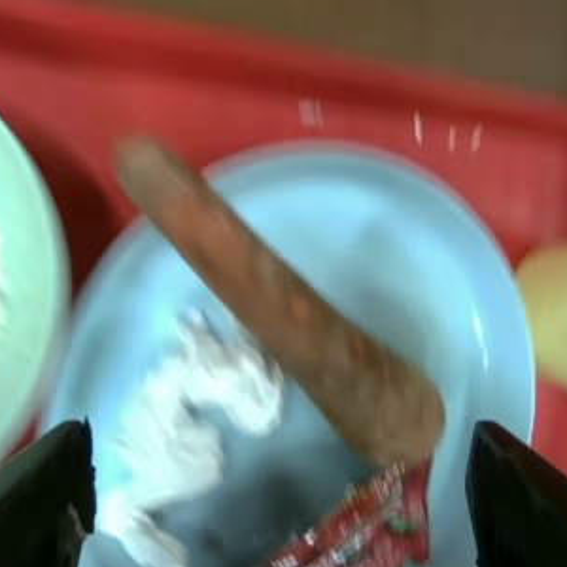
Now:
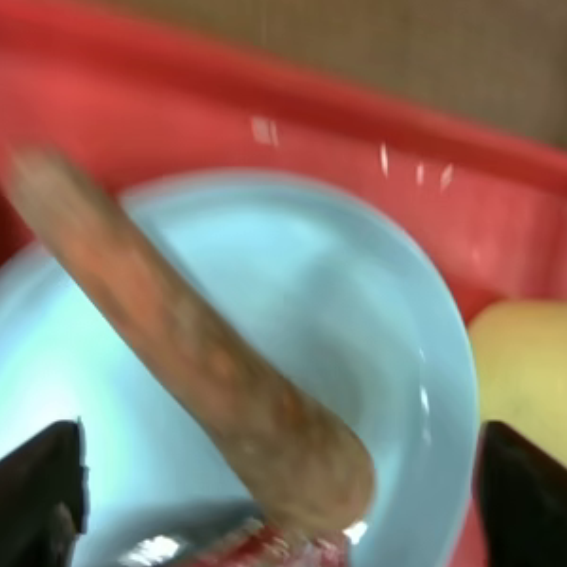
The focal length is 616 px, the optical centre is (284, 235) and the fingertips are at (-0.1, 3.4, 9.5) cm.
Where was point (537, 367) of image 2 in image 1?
out of view
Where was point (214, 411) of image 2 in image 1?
[297, 350]
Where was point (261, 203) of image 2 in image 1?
[315, 171]
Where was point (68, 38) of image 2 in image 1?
[142, 47]
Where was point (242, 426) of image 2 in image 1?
[323, 362]
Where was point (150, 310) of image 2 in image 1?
[237, 265]
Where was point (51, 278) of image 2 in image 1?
[148, 250]
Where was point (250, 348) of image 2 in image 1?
[320, 296]
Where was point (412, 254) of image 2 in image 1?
[453, 208]
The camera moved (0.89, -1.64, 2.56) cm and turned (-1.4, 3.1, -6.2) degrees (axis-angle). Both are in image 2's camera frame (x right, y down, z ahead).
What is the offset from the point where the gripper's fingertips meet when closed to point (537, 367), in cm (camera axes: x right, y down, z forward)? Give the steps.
In image 1: out of view, so can't triangulate
Depth by eye ≈ 20.3 cm
Right of the camera = (x − centre x) × depth / focal length = (537 − 284) × 20.3 / 616 = 8.3 cm
Down from the camera = (y − centre y) × depth / focal length = (367 − 235) × 20.3 / 616 = 4.3 cm
From the fingertips = (right, down, depth) − fingertips = (8.3, 4.3, 20.3) − (-0.1, 3.4, 9.5) = (8.4, 0.9, 10.8) cm
Between the fingers? no
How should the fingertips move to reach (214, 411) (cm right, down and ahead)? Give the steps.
In image 1: (297, 350)
Lens distortion: small
With the camera's turn undone = (297, 350) rotated by (1.4, -3.1, 6.2) degrees = (252, 334)
Parallax in y = 334 − 411 = -77 px
Pixels from centre = 334 − 235 = 99 px
Depth = (focal length × move down − pixels from centre × move ahead) / parallax = (616 × (-1.64) − 99 × 2.56) / (-77) = (-1010.24 − 253.44) / (-77) = -1263.68 / (-77) = 16.4 cm
Right of the camera = (x − centre x) × depth / focal length = (214 − 284) × 16.4 / 616 = -1.9 cm
Down from the camera = (y − centre y) × depth / focal length = (411 − 235) × 16.4 / 616 = 4.7 cm
From the fingertips = (right, down, depth) − fingertips = (-1.9, 4.7, 16.4) − (-0.1, 3.4, 9.5) = (-1.8, 1.3, 6.9) cm
Between the fingers? no
